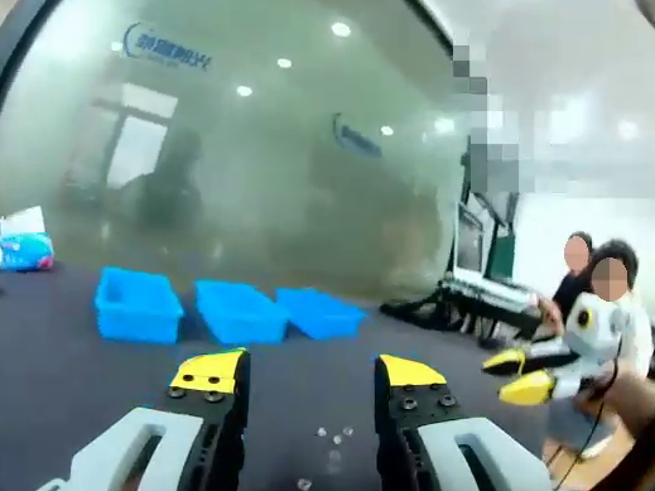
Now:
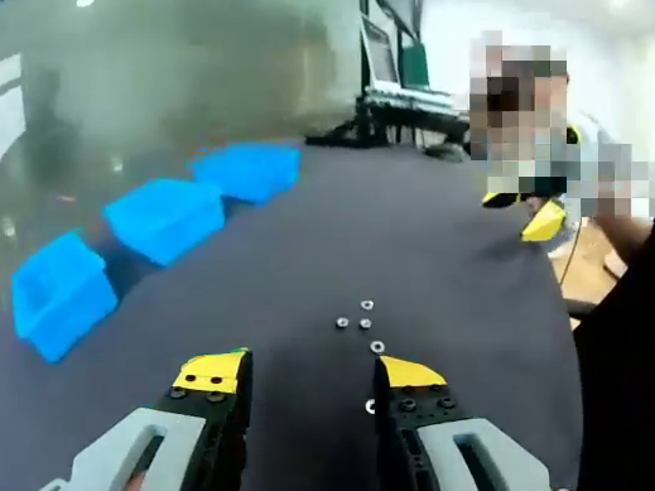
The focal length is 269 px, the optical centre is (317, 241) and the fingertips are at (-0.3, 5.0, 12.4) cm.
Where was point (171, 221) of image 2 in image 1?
[240, 317]
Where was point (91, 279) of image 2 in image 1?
[169, 315]
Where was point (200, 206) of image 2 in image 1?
[267, 318]
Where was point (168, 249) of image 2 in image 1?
[230, 334]
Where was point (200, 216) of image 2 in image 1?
[264, 325]
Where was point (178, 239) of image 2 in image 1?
[240, 332]
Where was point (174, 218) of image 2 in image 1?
[244, 317]
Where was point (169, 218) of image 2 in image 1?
[240, 314]
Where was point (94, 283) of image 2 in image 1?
[168, 319]
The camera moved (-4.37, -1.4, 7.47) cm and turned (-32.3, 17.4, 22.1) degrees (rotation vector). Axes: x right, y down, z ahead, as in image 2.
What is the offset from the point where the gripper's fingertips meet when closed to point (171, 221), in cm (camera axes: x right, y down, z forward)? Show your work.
In image 1: (240, 317)
Lens distortion: too large to triangulate
Depth ≈ 26.1 cm
Right of the camera ≈ -16.0 cm
Down from the camera ≈ -2.2 cm
Offset = (right, down, depth) - fingertips = (-16.0, -2.2, 26.1) - (-0.3, 5.0, 12.4) = (-15.7, -7.2, 13.7) cm
Between the fingers? no
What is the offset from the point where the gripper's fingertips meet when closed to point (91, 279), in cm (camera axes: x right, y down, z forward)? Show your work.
In image 1: (169, 315)
Lens distortion: too large to triangulate
Depth ≈ 17.9 cm
Right of the camera ≈ -20.7 cm
Down from the camera ≈ 3.5 cm
Offset = (right, down, depth) - fingertips = (-20.7, 3.5, 17.9) - (-0.3, 5.0, 12.4) = (-20.4, -1.5, 5.5) cm
Between the fingers? no
